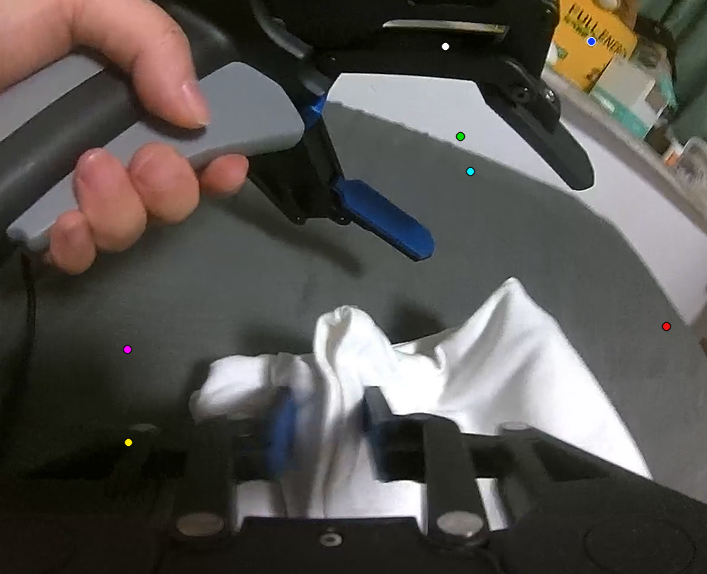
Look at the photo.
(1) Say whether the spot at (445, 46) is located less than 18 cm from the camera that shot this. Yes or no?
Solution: yes
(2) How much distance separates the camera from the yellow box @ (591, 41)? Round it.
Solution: 83 cm
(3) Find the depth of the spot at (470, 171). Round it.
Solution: 51 cm
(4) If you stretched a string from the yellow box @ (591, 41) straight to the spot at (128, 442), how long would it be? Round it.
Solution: 115 cm
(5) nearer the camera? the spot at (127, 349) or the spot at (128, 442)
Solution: the spot at (128, 442)
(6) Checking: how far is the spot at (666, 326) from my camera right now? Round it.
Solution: 51 cm
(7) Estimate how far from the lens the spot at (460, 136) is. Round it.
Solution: 54 cm
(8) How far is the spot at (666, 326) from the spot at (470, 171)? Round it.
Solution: 36 cm
